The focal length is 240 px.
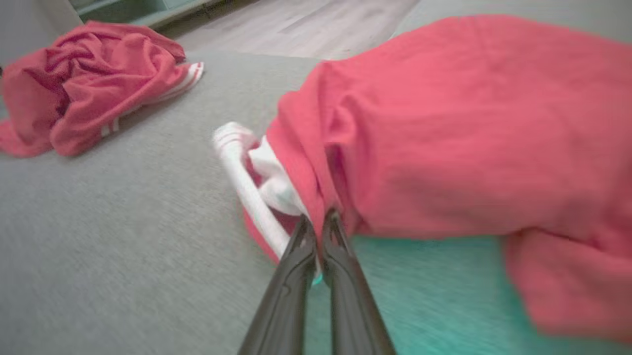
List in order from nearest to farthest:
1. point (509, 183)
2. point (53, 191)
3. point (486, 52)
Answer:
point (509, 183) → point (486, 52) → point (53, 191)

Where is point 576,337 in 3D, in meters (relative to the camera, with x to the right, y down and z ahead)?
(0.094, 0.051, 0.082)

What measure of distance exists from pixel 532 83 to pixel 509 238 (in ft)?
0.267

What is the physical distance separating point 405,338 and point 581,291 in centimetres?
5.9

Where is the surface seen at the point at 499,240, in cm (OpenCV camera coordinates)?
(8.4, 2.0, 10.9)

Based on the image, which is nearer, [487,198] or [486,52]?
[487,198]

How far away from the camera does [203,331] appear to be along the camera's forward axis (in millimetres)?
104

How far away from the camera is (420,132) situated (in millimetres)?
93

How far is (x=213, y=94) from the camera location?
25.0 centimetres

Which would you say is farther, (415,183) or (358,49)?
(358,49)

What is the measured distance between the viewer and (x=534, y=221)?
82mm

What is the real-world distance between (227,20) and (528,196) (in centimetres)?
244.8

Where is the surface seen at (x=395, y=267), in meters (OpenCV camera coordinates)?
(0.035, 0.031, 0.109)

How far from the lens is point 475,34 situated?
5.65 inches

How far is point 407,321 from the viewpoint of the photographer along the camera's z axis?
0.095m

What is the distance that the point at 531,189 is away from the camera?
0.257 ft

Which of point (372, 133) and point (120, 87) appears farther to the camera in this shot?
point (120, 87)

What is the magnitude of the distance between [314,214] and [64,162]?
0.259 meters

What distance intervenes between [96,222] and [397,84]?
0.673ft

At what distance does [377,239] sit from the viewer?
0.387ft

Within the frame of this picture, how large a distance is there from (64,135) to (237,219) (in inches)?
7.53

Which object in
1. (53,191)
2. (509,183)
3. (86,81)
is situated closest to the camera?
(509,183)

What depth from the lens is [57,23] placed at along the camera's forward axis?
135.4 cm
